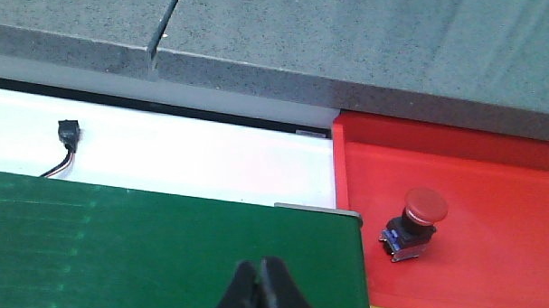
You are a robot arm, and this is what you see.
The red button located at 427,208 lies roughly 12.5 inches from the fingertips.
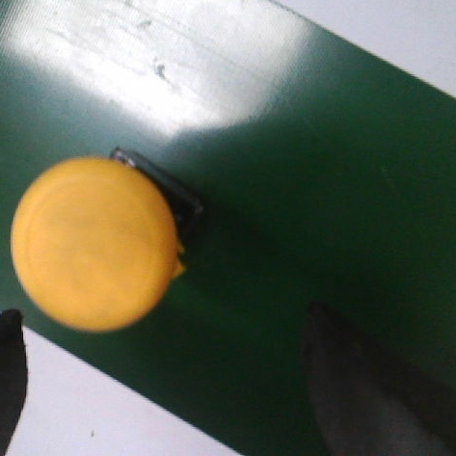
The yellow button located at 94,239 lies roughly 1.3 inches from the fingertips.
